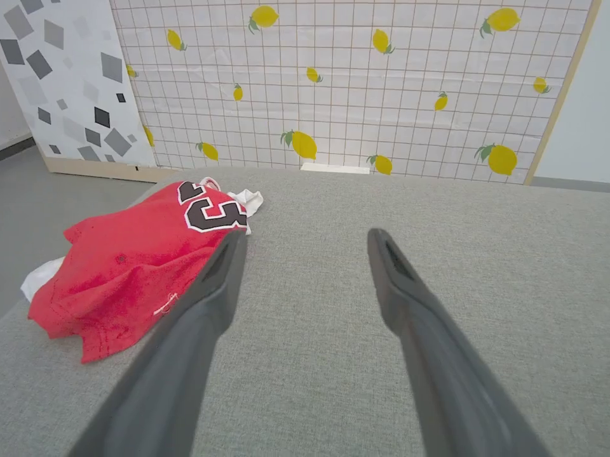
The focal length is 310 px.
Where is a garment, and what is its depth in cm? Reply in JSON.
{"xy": [138, 266], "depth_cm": 24.7}
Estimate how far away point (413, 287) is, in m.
0.080
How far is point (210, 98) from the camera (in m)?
0.962
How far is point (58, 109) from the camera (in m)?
1.096
